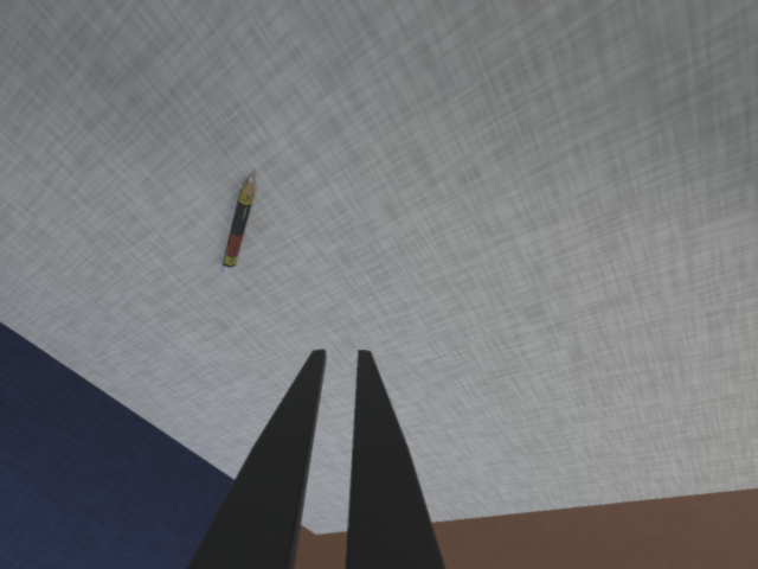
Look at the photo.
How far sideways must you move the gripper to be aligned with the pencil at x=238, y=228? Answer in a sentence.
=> I need to move sideways to line up with the pencil at x=238, y=228, and the move is 9.1 centimetres to the left.
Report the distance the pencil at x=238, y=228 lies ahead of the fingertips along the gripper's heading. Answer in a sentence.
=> In the pointing direction, the distance still to close between the jaws and the pencil at x=238, y=228 is 14.5 centimetres.
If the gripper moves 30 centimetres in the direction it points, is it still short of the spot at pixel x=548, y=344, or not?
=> No
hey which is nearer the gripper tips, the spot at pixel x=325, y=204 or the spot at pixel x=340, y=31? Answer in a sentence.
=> The hand is nearer to either the spot at pixel x=325, y=204 or the spot at pixel x=340, y=31, and that one is the spot at pixel x=325, y=204.
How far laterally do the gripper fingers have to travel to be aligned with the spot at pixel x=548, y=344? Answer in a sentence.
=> Taken left-right from the claw, the spot at pixel x=548, y=344 is located 16.8 centimetres to the right.
